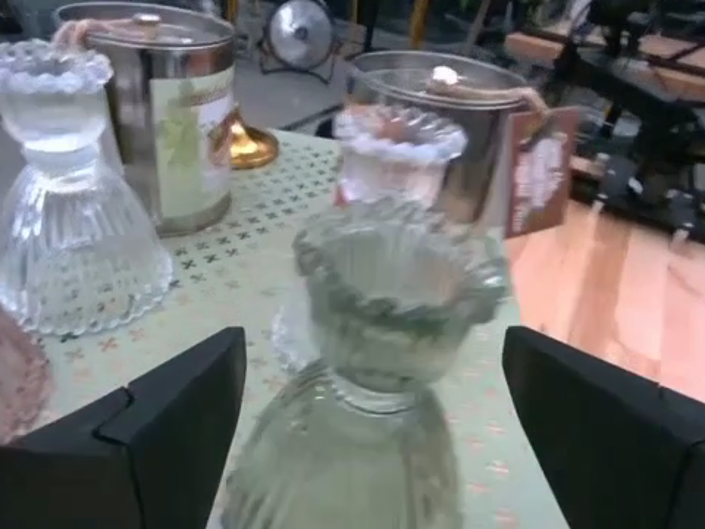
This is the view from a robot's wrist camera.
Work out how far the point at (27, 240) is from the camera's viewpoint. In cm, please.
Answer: ~16.7 cm
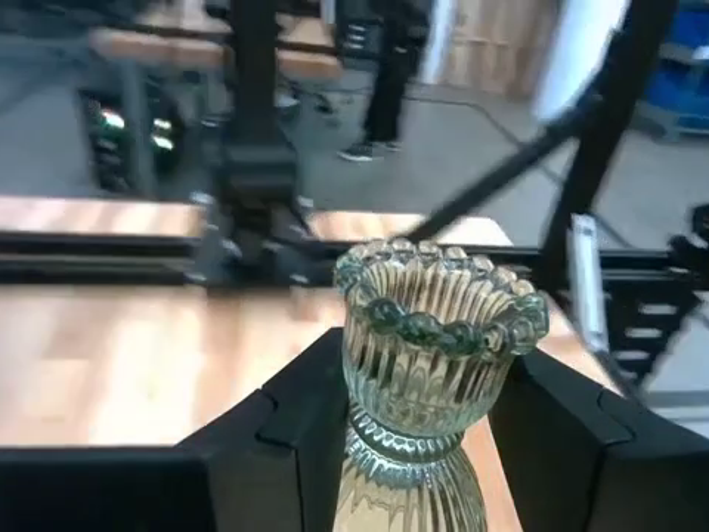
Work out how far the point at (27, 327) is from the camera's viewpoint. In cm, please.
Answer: ~52.6 cm
